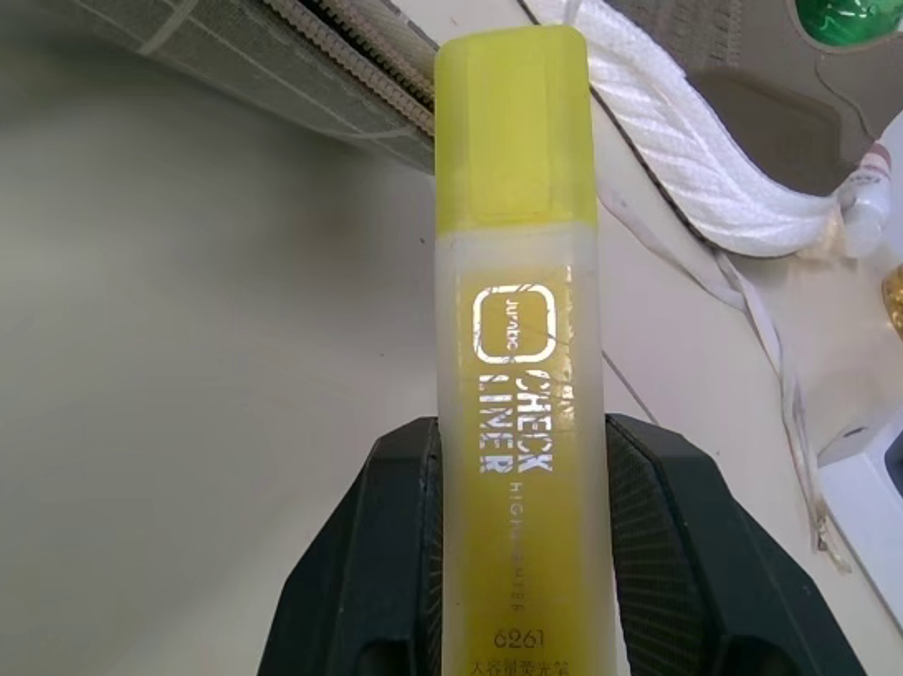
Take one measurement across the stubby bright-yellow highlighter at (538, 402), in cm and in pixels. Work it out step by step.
Actual size ≈ 2.3 cm
Edges: (439, 405), (603, 401)
Size in pixels = sqrt((603 - 439)^2 + (405 - 401)^2) = 164 px
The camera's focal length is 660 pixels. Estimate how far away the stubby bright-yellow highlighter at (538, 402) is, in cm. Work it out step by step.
Depth = focal length * actual size / size in pixels = 660 * 2.3 / 164 = 9.3 cm
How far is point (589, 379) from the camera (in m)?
0.09
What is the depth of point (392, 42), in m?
0.11
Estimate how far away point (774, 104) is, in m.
0.29
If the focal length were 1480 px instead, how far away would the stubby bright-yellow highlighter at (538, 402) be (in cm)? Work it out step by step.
Depth = focal length * actual size / size in pixels = 1480 * 2.3 / 164 = 20.8 cm
